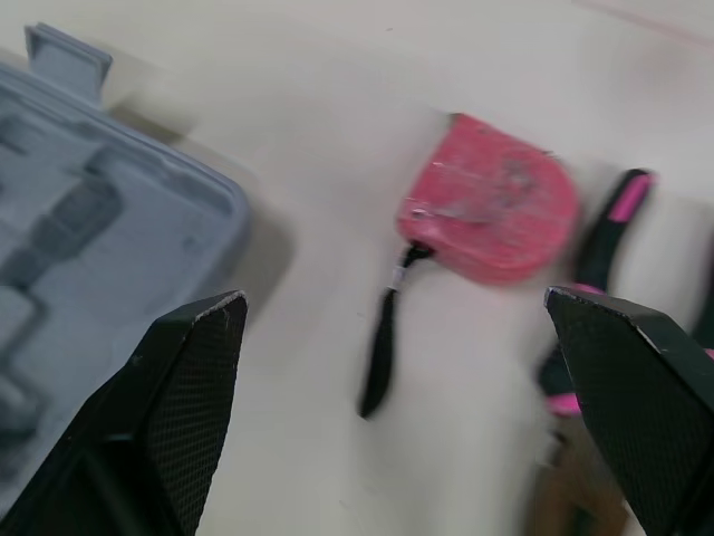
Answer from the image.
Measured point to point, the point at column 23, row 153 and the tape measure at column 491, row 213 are 191 millimetres apart.
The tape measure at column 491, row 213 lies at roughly 163 millimetres from the camera.
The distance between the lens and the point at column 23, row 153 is 180 millimetres.
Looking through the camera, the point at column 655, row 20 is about 208 millimetres away.
